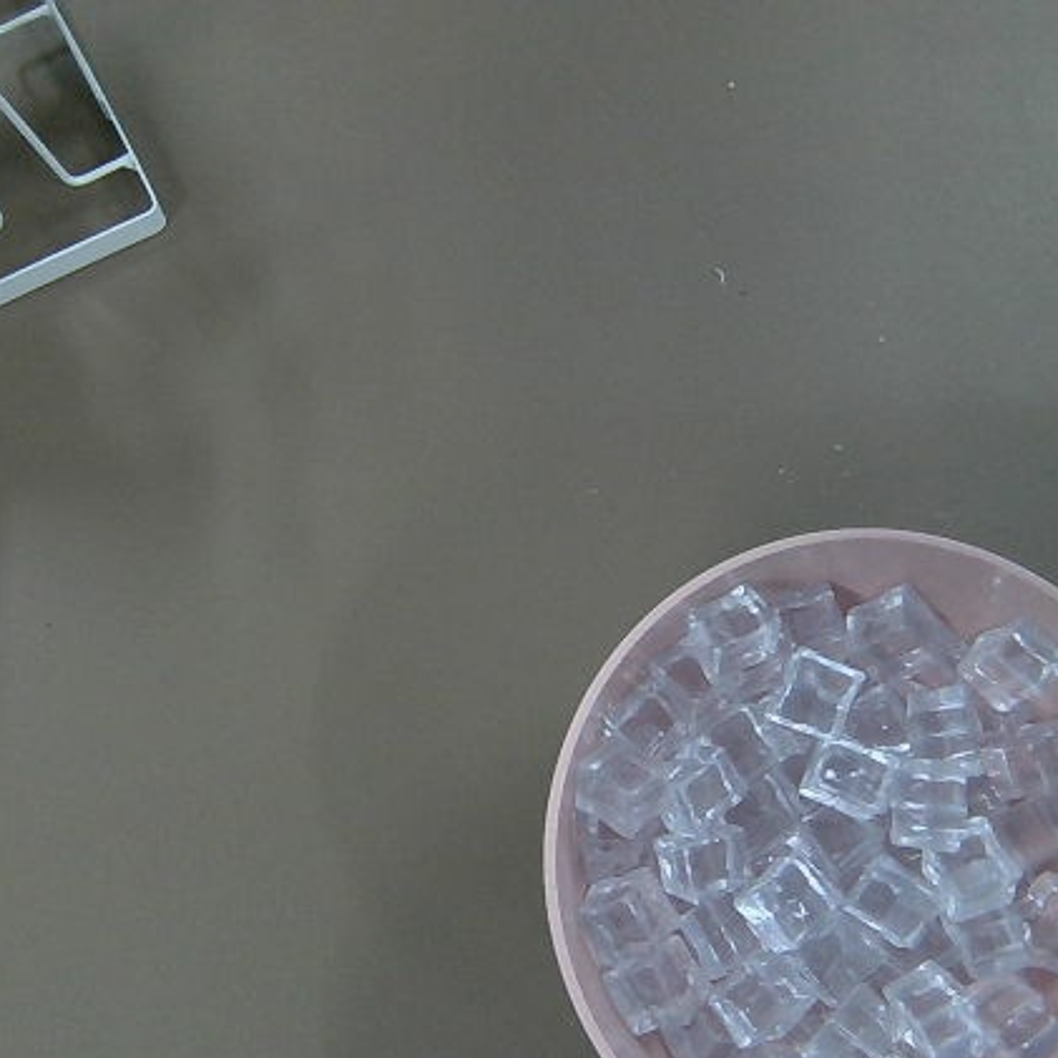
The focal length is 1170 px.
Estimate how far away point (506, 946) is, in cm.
42.5
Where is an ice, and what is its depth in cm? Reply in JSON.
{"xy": [1014, 664], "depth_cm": 37.3}
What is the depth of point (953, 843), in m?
0.368
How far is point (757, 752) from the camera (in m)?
0.378
